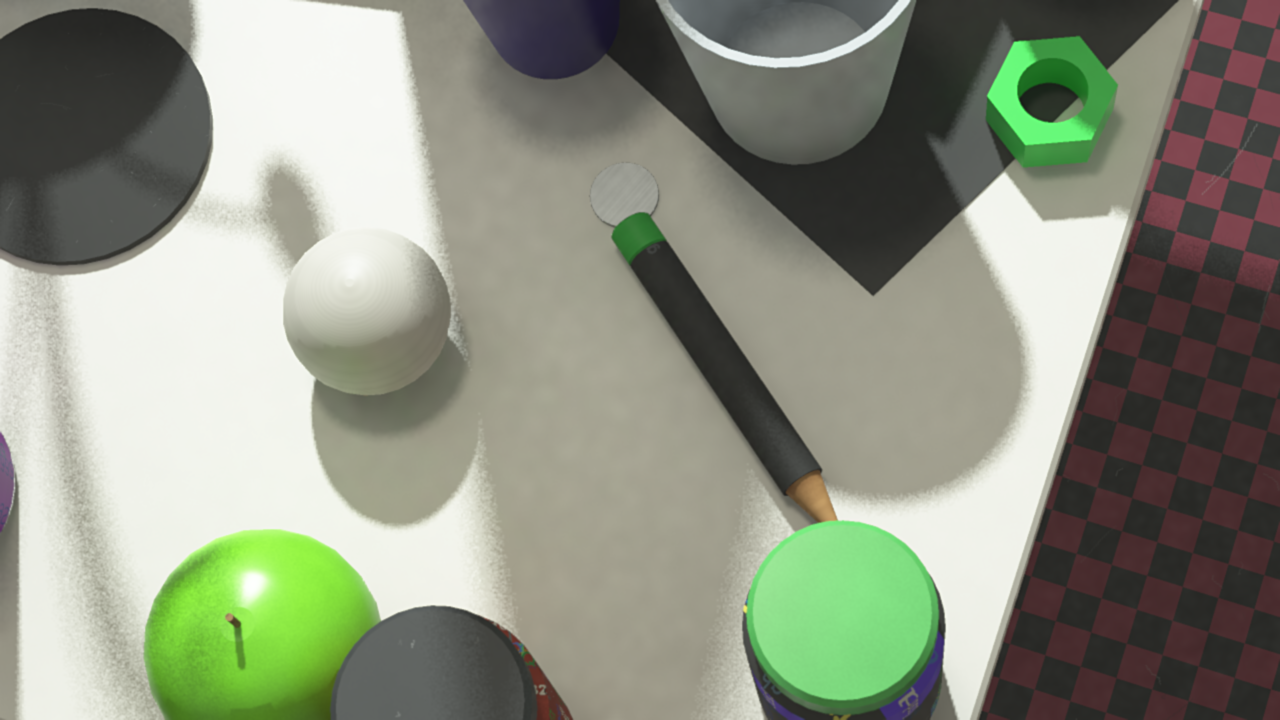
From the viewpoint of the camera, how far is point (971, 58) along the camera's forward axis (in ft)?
2.924

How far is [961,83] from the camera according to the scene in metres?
0.889

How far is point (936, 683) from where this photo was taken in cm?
77.3

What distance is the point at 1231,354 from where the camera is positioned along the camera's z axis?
1.498m

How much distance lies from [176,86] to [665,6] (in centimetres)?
21.8

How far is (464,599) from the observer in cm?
84.9

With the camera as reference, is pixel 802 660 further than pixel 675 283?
No

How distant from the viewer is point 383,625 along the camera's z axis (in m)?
0.741

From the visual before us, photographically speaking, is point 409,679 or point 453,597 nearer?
point 409,679

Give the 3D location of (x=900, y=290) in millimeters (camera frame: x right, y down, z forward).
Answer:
(89, -24, 868)

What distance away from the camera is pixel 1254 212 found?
60.00 inches

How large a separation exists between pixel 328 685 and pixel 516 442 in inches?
4.74

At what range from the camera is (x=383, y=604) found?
33.50 inches

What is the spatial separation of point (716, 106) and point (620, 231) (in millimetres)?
54

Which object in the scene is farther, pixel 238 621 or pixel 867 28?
pixel 867 28

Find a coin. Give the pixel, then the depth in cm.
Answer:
(623,192), 88.7 cm

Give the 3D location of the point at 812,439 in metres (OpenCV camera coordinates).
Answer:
(0.058, 0.027, 0.854)

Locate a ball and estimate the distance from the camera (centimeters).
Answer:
(366, 311), 82.6 centimeters

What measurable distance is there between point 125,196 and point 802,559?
0.305 metres
